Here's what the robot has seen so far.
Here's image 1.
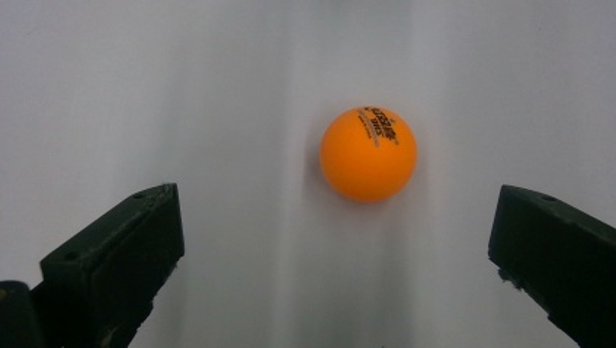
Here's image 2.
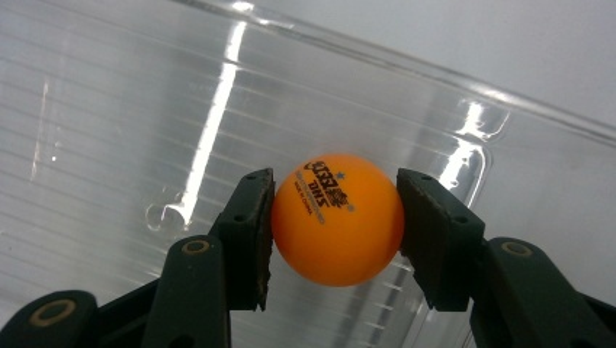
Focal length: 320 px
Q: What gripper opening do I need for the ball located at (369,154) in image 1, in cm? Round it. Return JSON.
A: {"result_cm": 4}
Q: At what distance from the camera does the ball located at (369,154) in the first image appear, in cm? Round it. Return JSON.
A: {"result_cm": 12}
